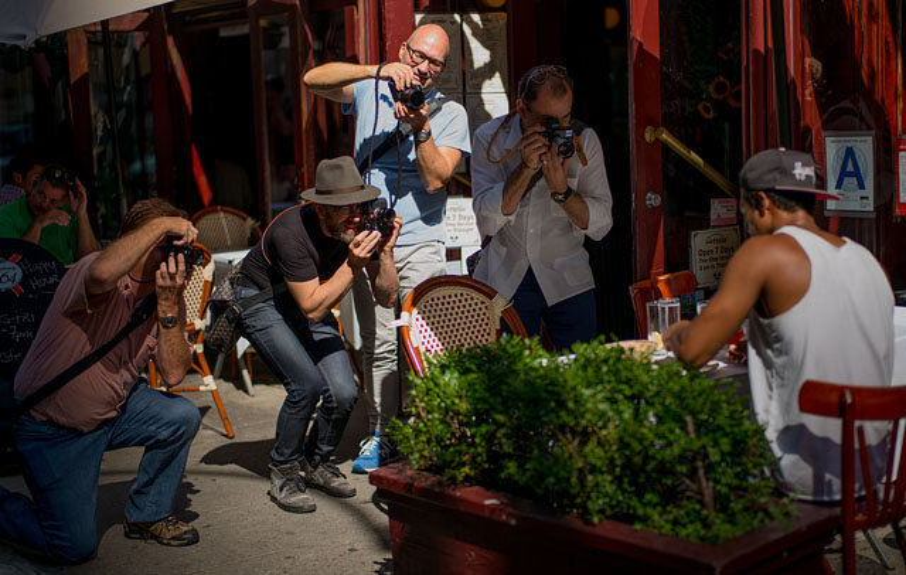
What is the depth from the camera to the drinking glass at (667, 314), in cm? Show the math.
Edges: (663, 299), (663, 334)
Actual size across the line of sight: about 13.0 cm
Size in pixels = 334 - 299 = 35 px
Focal length: about 1100 px
Depth = focal length * actual size / size in pixels = 1100 * 13.0 / 35 = 408.6 cm
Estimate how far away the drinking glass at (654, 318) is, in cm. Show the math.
Edges: (651, 300), (653, 340)
Actual size across the line of sight: about 14.8 cm
Size in pixels = sqrt((653 - 651)^2 + (340 - 300)^2) = 40 px
Depth = focal length * actual size / size in pixels = 1100 * 14.8 / 40 = 407.0 cm
